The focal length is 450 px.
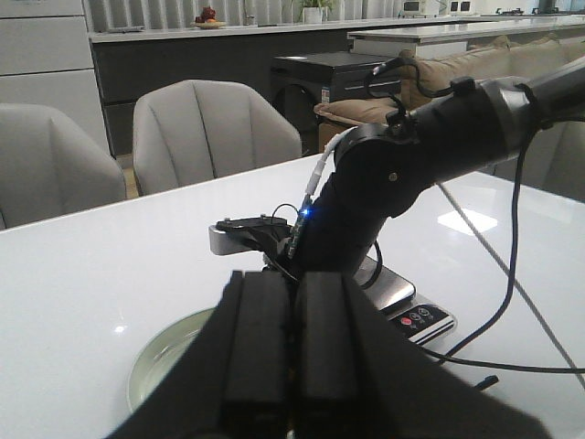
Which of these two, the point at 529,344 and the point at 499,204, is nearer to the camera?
the point at 529,344

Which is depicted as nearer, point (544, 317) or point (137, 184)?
point (544, 317)

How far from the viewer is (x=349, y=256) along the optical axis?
34.6cm

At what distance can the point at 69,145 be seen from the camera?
1.046 meters

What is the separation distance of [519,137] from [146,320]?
457 mm

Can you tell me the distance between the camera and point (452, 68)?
188.0cm

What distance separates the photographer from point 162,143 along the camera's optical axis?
1188 mm

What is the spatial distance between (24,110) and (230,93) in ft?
1.712

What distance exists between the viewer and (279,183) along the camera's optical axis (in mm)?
967

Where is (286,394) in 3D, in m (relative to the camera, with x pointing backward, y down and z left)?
(-0.077, 0.033, 0.001)

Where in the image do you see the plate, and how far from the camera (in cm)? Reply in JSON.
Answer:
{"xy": [164, 352], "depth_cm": 47.8}

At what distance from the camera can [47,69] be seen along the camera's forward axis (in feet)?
9.318

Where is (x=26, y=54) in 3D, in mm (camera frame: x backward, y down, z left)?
(-2762, -885, 1627)

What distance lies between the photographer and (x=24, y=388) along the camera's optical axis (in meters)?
0.459

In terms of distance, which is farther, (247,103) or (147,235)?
(247,103)

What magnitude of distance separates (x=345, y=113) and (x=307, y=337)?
6.382 feet

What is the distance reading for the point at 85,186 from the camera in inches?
41.39

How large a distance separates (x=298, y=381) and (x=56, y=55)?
3264 mm
